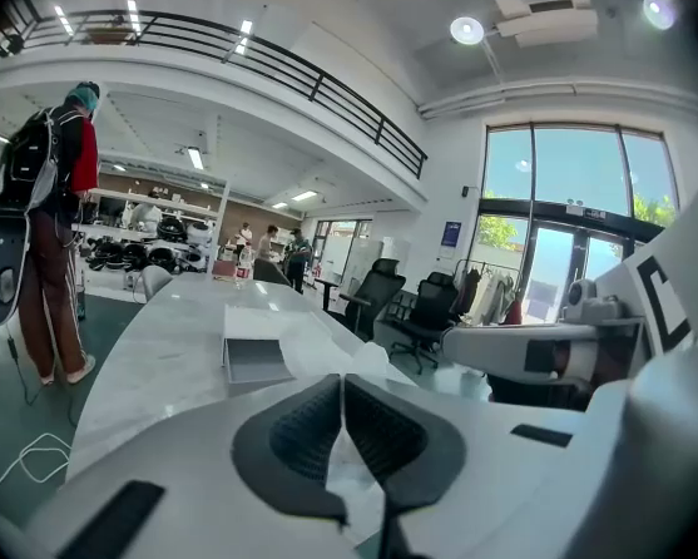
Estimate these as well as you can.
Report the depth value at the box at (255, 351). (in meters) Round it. It's 0.35 m away.
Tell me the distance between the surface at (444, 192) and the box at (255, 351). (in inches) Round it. That's roughly 158 in.
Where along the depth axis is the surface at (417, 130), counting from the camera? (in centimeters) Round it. 341 cm or so.
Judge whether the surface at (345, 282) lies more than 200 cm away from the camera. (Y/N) Y.
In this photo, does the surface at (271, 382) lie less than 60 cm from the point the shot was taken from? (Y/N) Y.
